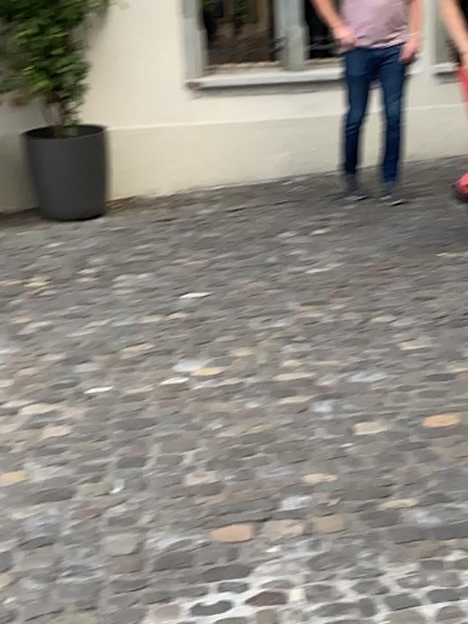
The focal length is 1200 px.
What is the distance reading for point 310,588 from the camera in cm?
298

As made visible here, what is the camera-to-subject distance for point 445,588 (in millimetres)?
2913

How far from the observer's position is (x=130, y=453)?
3921 mm

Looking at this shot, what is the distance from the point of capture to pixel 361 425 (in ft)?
13.1

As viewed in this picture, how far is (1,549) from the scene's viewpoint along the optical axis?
3338mm

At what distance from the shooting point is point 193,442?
13.0 feet
